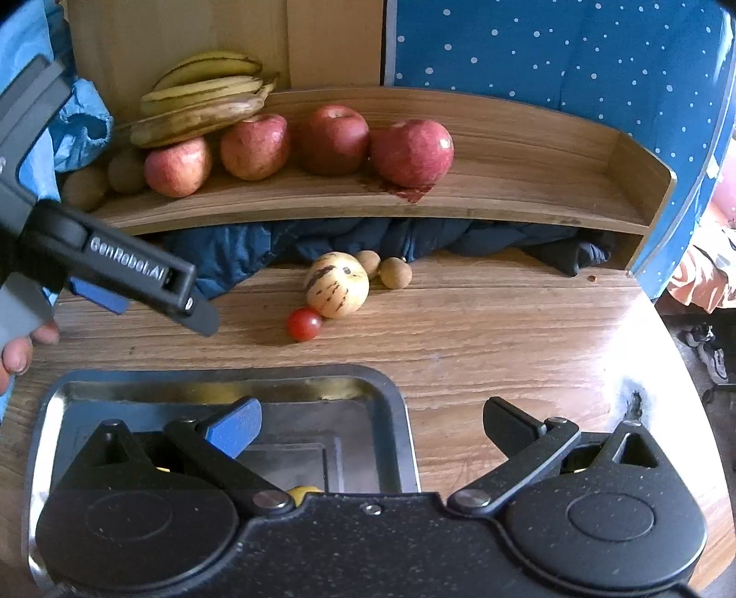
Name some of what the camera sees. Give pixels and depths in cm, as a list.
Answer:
- pale striped melon-like fruit (337,285): 24.4 cm
- red cherry tomato (304,324): 24.9 cm
- wooden table (506,345): 26.2 cm
- rectangular metal tray (400,414): 21.2 cm
- raised wooden shelf (506,203): 27.6 cm
- dark blue padded cloth (221,258): 27.5 cm

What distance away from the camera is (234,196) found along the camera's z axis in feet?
0.891

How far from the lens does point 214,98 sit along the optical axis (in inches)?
8.73

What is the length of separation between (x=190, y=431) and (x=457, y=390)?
0.634ft

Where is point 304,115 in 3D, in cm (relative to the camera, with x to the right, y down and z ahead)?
(-6.5, -19.4, 28.6)

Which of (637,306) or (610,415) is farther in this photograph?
(637,306)

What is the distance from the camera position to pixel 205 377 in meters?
0.219

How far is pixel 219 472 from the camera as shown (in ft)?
0.207

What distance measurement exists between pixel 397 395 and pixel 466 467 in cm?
6.6

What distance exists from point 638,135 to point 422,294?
35.0 cm

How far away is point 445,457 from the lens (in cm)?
20.6

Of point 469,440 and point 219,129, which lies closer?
point 469,440

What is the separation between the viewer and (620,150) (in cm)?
29.6

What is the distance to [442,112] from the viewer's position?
0.971 ft

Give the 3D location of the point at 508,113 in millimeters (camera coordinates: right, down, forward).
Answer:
(141, -212, 294)

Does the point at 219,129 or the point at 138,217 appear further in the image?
the point at 138,217

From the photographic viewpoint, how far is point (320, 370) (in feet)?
0.752

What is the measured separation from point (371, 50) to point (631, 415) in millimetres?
398
